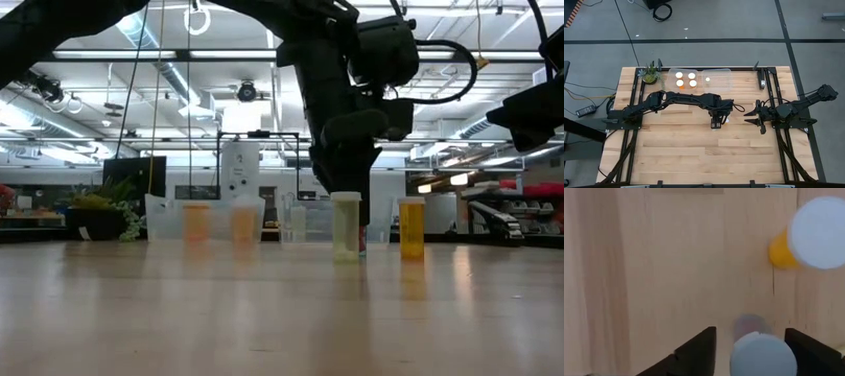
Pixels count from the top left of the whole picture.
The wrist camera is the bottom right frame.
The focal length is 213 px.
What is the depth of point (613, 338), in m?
0.139
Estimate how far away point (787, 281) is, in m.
0.137
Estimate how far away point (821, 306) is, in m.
0.141
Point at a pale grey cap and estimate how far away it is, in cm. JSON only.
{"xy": [763, 366], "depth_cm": 7.9}
